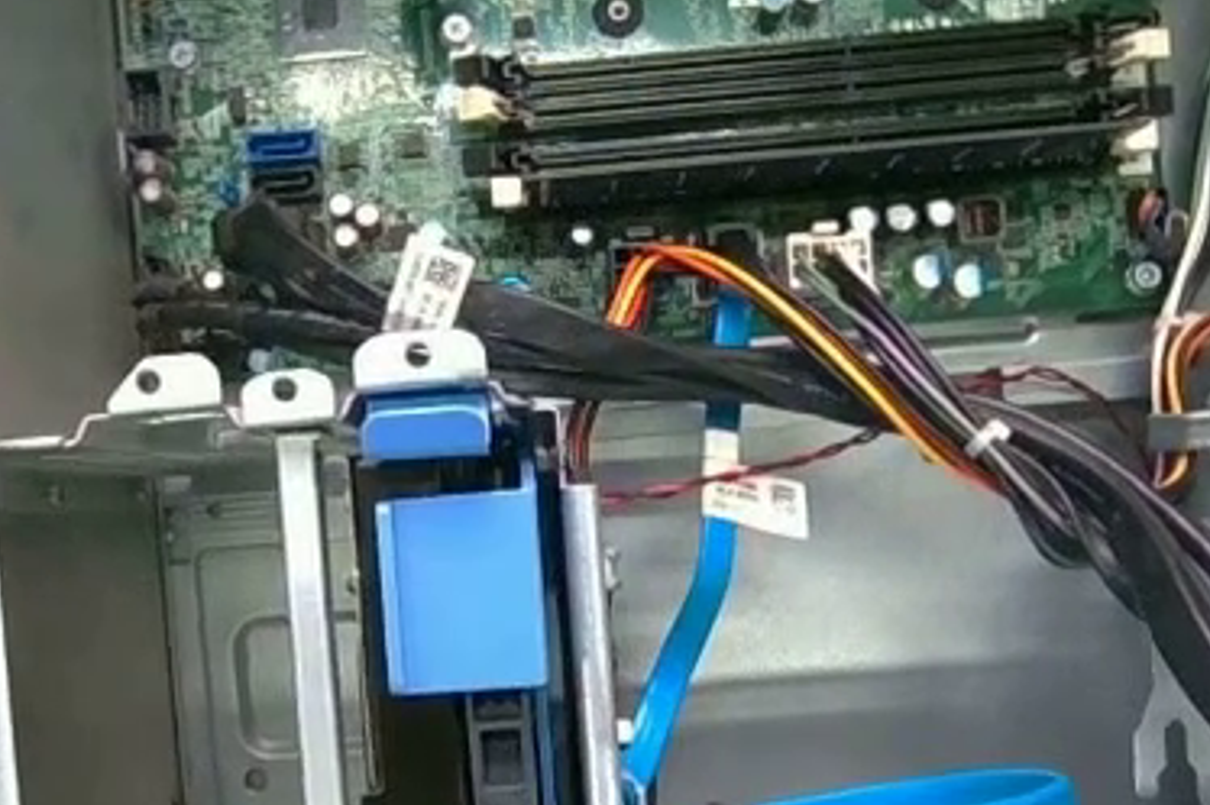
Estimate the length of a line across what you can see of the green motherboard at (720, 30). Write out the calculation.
True size ~ 22.7 cm
Edges: (124, 30), (1095, 30)
Size in pixels = 1095 - 124 = 971 px
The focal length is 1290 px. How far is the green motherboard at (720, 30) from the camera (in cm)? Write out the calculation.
Depth = focal length * true size / size in pixels = 1290 * 22.7 / 971 = 30.2 cm
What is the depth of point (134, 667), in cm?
29.2
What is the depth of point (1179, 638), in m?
0.211
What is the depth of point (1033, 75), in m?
0.293
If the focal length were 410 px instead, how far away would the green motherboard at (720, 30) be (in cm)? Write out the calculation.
Depth = focal length * true size / size in pixels = 410 * 22.7 / 971 = 9.6 cm
